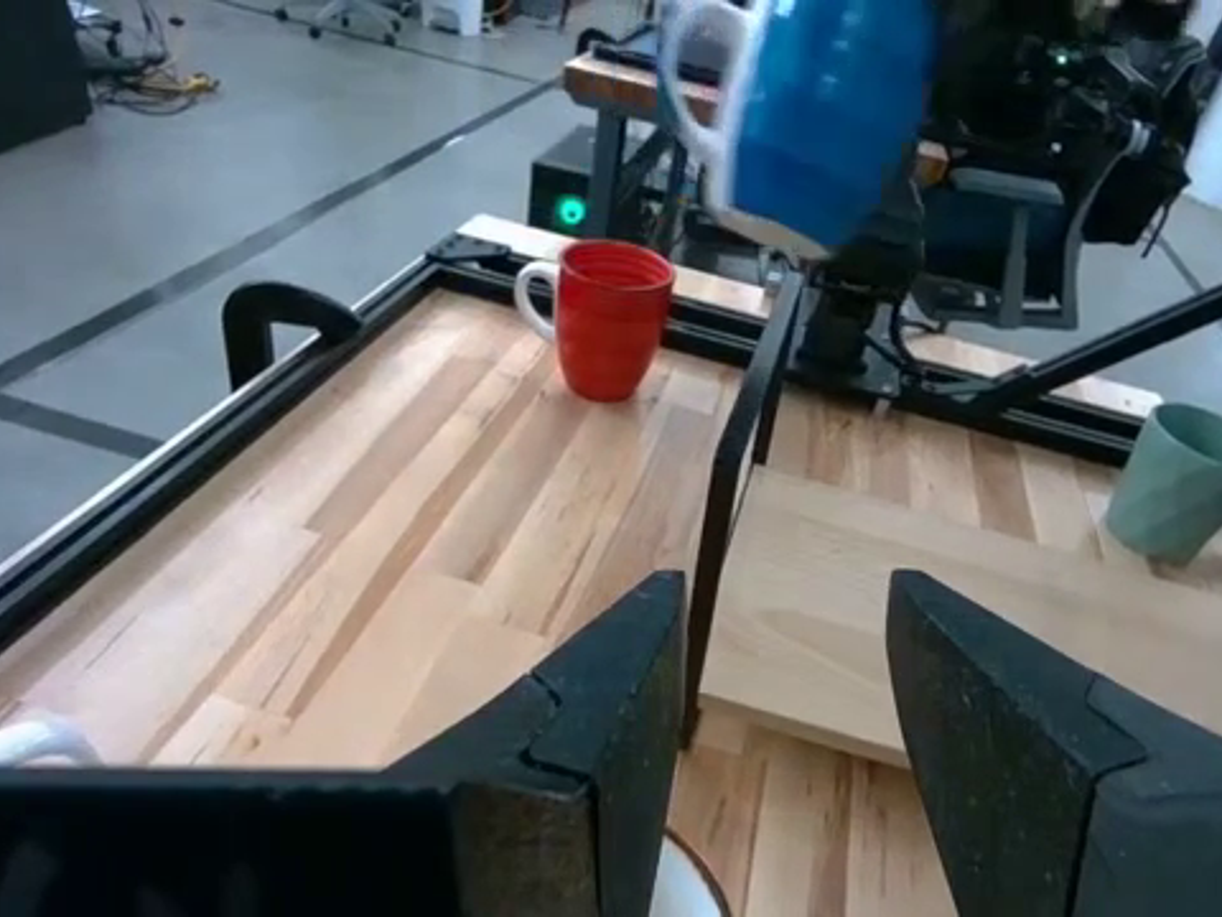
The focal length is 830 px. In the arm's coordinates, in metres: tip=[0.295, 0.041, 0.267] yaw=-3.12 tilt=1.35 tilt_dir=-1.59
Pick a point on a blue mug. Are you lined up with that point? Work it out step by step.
Blue mug: pixel (805, 143)
Where the gripper would land if lowered straight down: below the image
Offset right in the image ≈ 0.023 m
Offset up in the image ≈ 0.273 m
Image right, in the arm's axes = (cos(yaw), sin(yaw)) = (cos(-3.12), sin(-3.12)) = (-1.000, -0.022)
Image up, in the arm's axes = (-sin(yaw), cos(yaw)) = (0.022, -1.000)
Move = offset right * image right + offset up * image up = 0.023 * (-1.000, -0.022) + 0.273 * (0.022, -1.000) = (-0.017, -0.274) m
Target = tip + move = (0.295, 0.041) + (-0.017, -0.274) = (0.278, -0.233) m
Length of the move = sqrt((-0.017)^2 + (-0.274)^2) = 0.275 m
Lined up (within 0.02 m)? 0.275 >= 0.02, so no
